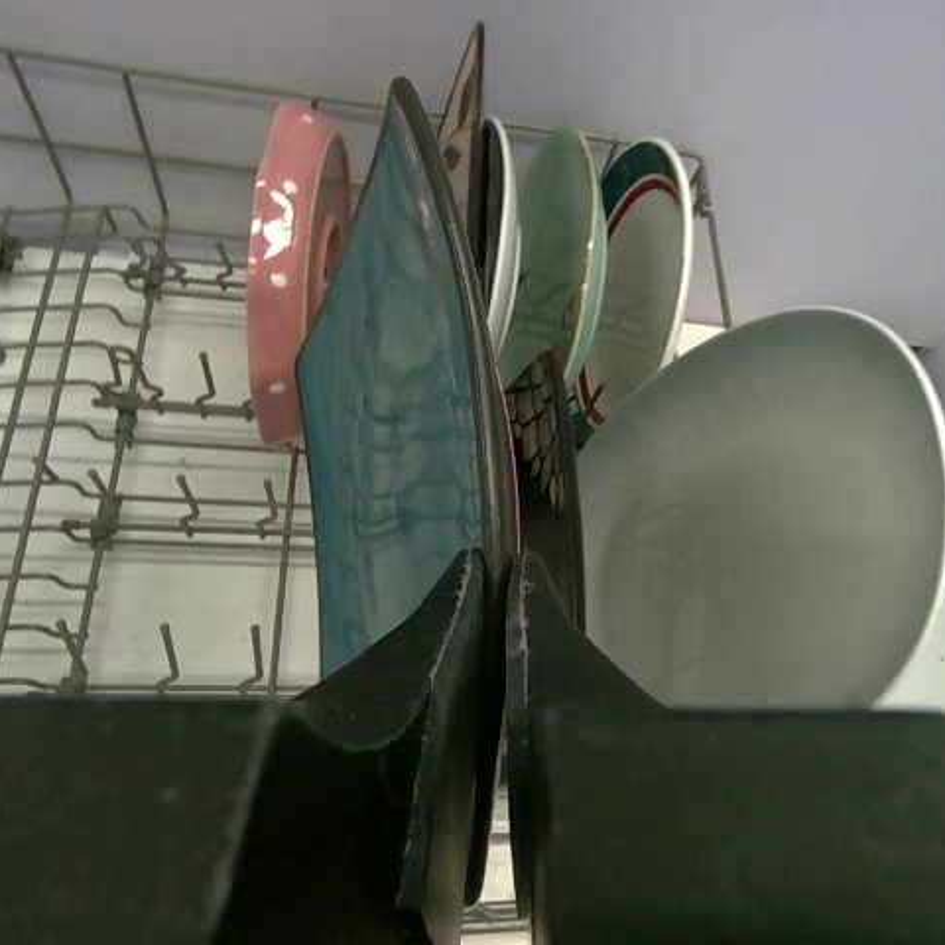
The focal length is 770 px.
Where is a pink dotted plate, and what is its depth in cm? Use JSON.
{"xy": [302, 215], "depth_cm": 36.5}
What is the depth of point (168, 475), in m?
0.51
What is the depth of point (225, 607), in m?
0.49
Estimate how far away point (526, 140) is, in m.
0.52
